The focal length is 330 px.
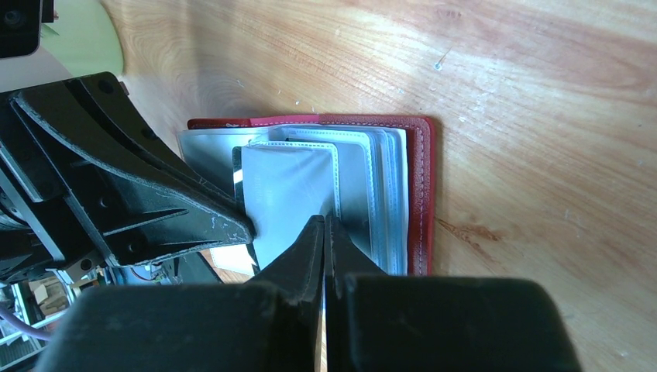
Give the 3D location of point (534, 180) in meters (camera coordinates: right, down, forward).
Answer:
(0.063, -0.001, 0.099)

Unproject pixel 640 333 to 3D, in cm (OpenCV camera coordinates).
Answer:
(8.7, 4.1, 9.2)

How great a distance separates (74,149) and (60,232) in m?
0.048

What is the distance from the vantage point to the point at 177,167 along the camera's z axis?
0.176m

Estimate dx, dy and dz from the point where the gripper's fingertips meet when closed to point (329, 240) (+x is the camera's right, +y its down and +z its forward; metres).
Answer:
(0.007, 0.001, -0.039)

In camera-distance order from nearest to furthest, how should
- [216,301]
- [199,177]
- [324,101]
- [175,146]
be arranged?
1. [216,301]
2. [324,101]
3. [199,177]
4. [175,146]

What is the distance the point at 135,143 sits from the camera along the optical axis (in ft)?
0.568

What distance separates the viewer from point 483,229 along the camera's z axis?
11.6 cm

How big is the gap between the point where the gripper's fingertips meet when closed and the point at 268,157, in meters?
0.036

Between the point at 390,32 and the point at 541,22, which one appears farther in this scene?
the point at 390,32

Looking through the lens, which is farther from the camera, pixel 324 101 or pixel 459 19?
pixel 324 101

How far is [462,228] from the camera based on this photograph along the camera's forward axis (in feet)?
0.397

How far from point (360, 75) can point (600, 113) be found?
0.262 ft

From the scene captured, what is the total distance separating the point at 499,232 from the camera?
4.41 inches

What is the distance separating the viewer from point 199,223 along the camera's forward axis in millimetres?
174

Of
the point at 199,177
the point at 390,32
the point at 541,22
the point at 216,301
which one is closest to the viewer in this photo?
the point at 216,301

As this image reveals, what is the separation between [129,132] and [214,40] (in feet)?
0.253

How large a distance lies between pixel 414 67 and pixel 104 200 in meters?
0.163

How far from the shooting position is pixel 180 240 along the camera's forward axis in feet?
0.602

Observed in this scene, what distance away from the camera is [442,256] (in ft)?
0.429

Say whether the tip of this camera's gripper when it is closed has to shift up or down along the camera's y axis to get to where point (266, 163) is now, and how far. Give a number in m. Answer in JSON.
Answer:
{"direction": "up", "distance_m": 0.027}

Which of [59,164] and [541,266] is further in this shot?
[59,164]

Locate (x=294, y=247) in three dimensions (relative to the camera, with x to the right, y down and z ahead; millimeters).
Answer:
(-9, 20, 104)

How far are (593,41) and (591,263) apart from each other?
61 millimetres

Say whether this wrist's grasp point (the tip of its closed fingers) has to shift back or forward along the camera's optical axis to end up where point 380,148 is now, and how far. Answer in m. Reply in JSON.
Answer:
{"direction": "back", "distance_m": 0.023}

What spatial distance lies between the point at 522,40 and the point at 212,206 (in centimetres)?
14.4

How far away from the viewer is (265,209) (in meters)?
0.164
